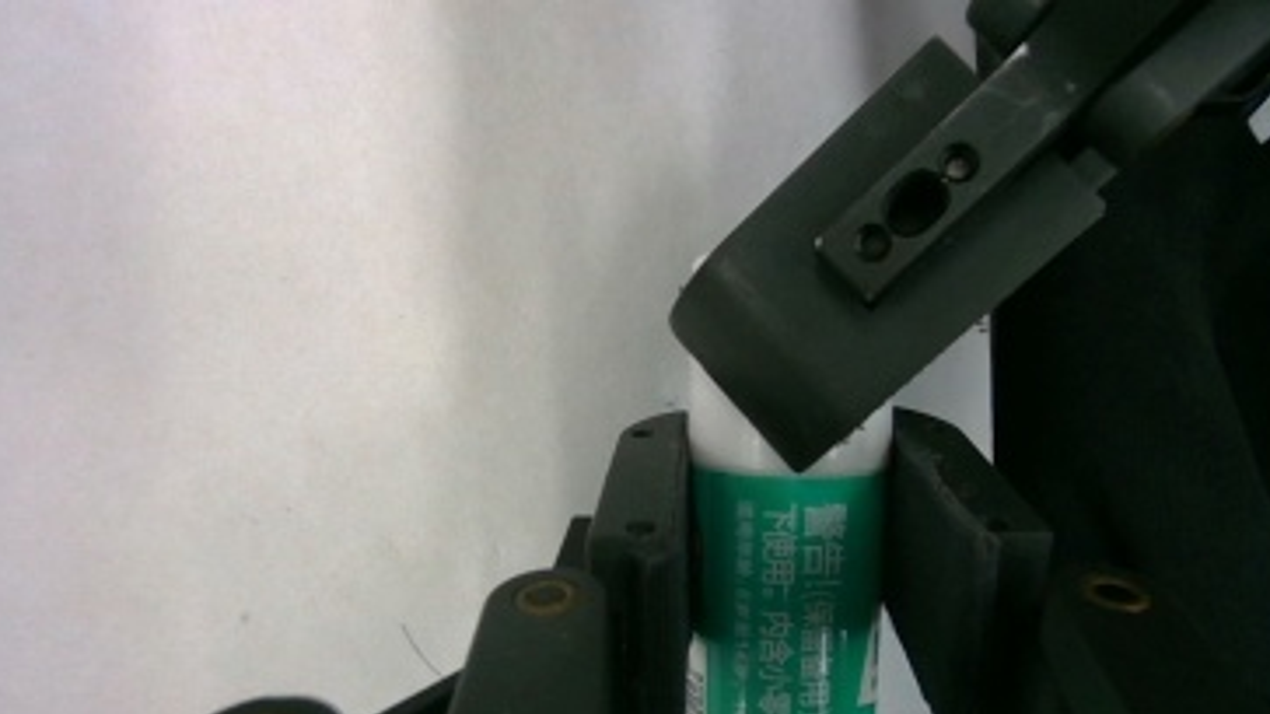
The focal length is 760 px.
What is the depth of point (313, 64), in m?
0.131
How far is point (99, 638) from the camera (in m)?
0.121
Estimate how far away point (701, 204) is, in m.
0.148
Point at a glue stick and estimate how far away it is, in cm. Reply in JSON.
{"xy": [778, 705], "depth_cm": 8.4}
